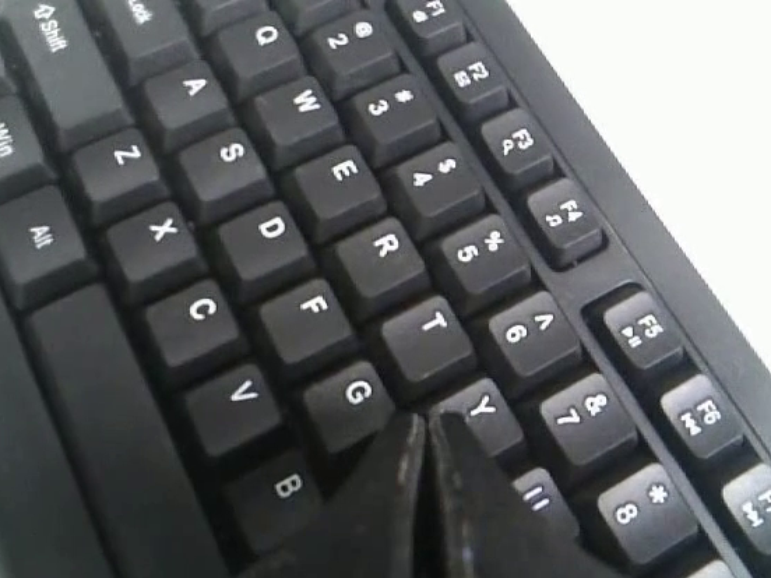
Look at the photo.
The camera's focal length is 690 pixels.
**Fingertips to the keyboard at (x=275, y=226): how far?
[A] 176 mm [B] 61 mm [C] 300 mm [D] 103 mm**
[B]

